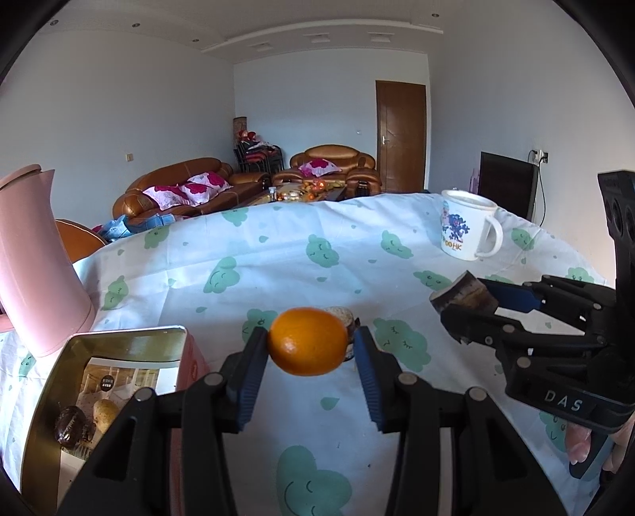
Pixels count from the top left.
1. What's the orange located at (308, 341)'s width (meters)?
About 0.040m across.
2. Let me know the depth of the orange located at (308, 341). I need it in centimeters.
Around 10.4cm.
